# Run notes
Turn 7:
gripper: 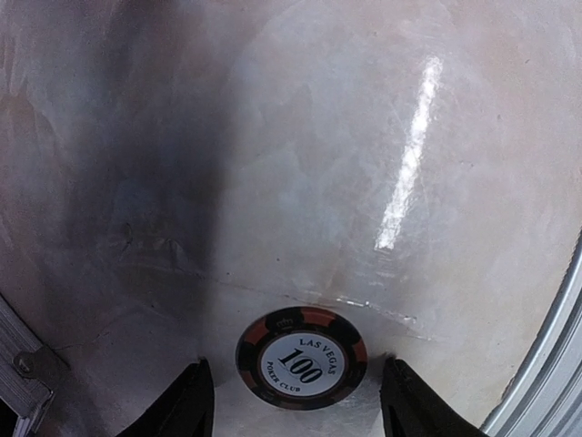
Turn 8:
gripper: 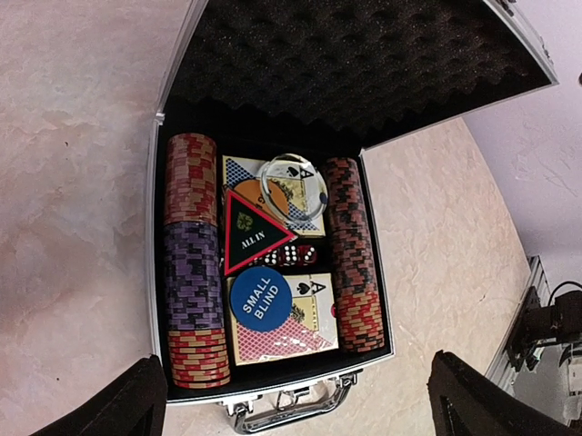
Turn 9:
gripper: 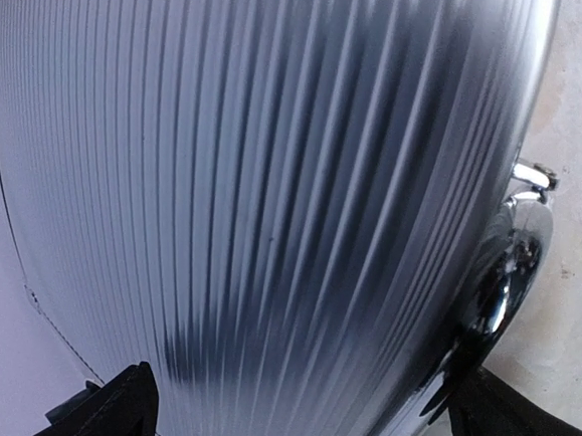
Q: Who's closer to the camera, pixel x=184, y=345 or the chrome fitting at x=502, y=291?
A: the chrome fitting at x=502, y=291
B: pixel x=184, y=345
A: A
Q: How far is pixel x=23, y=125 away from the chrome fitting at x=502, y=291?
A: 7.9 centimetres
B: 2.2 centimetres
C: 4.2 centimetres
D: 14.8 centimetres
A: D
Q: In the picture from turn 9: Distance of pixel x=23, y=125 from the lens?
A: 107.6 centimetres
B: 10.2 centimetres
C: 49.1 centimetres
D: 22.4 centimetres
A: B
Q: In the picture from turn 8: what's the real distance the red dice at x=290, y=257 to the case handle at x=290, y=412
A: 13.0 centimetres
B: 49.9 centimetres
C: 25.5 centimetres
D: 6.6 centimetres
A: A
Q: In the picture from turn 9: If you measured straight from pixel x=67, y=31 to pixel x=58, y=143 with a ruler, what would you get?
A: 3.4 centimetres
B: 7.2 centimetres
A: A
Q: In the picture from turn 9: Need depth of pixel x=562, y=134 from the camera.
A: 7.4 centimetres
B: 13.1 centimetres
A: A
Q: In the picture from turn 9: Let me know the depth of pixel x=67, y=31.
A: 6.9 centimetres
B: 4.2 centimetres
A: A
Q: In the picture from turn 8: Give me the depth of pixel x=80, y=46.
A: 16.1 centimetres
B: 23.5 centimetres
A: B
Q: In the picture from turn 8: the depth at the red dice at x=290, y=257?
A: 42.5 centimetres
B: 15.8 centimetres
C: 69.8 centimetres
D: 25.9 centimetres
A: D
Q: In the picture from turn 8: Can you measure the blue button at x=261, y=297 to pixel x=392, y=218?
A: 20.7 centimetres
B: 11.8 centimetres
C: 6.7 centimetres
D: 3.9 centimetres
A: A
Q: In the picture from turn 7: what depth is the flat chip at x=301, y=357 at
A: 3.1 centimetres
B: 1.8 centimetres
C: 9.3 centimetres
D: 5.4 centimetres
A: C
